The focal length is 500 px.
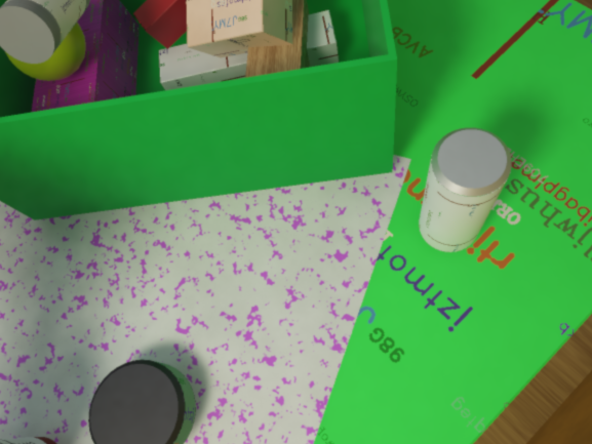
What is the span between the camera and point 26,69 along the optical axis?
1.530ft

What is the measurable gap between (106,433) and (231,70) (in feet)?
1.182

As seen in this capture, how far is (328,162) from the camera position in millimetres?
466

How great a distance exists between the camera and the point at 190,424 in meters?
0.428

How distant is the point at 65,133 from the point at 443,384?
365 millimetres

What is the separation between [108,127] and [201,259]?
161mm

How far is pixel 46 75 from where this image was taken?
47.3 centimetres

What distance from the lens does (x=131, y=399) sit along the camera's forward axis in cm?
42.1

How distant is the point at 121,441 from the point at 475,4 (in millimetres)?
552

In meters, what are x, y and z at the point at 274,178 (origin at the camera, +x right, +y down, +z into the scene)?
(-0.021, -0.042, 0.489)

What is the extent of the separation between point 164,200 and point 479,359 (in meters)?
0.333

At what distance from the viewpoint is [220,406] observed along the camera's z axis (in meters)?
0.441

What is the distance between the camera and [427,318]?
17.36 inches

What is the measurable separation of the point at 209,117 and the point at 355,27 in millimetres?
257

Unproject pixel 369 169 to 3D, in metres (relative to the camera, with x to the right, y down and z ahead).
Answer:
(0.071, -0.050, 0.485)

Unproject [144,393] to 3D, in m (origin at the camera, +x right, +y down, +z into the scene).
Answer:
(-0.127, 0.143, 0.421)

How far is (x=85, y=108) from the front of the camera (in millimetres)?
365

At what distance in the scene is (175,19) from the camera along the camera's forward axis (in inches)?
20.25
